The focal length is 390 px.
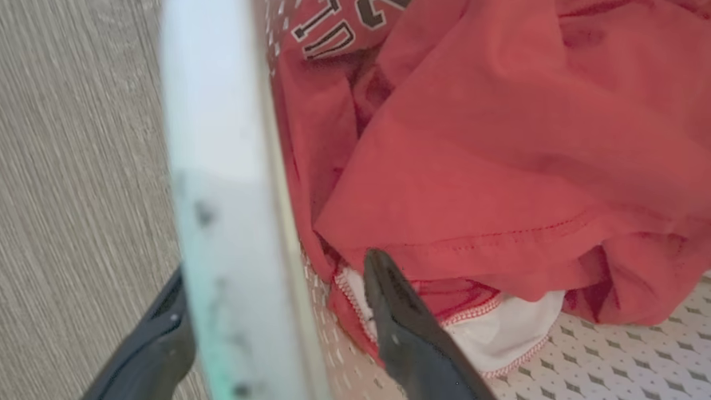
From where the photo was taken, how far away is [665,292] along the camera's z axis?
0.181 meters

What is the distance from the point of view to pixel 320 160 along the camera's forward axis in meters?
0.152

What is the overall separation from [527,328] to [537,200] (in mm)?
66

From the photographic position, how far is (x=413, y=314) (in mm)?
83

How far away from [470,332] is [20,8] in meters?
0.250

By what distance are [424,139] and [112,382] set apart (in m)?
0.110

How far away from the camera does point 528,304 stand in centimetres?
18.0

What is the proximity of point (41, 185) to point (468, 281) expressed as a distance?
0.205 metres

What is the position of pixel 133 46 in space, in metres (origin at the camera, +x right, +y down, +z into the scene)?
(-0.106, -0.075, 0.175)

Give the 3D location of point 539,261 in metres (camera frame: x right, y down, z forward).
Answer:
(0.068, 0.023, 0.156)

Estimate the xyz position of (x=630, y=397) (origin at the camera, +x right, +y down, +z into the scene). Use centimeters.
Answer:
(11.2, 8.1, 16.8)

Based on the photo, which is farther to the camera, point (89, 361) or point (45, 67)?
point (89, 361)

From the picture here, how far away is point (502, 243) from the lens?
0.153m

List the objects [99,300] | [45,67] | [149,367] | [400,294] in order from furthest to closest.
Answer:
1. [99,300]
2. [45,67]
3. [400,294]
4. [149,367]

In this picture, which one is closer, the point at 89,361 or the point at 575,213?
the point at 575,213

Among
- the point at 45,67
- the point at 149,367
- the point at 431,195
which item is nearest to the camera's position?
the point at 149,367

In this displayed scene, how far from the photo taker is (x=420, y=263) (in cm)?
14.9

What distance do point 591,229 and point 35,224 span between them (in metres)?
0.248

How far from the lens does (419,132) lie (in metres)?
0.132

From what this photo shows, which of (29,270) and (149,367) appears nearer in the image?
(149,367)

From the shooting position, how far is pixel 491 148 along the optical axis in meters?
0.137

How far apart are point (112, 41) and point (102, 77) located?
1.8cm

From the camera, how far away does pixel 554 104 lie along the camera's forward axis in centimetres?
12.3
